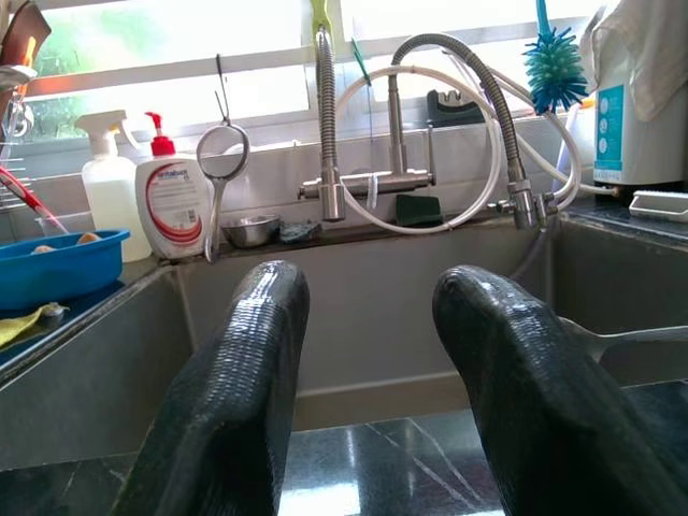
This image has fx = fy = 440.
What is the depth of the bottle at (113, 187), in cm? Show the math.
Physical size ≈ 6.7 cm
Endpoints: (86, 191), (135, 184)
Apparent size = √((135 - 86)² + (191 - 184)²) = 49 px
Depth = focal length × physical size / apparent size = 440 × 6.7 / 49 = 60.2 cm
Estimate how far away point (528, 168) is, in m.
0.57
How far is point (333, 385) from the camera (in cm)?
61.4
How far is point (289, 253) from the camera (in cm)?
57.0
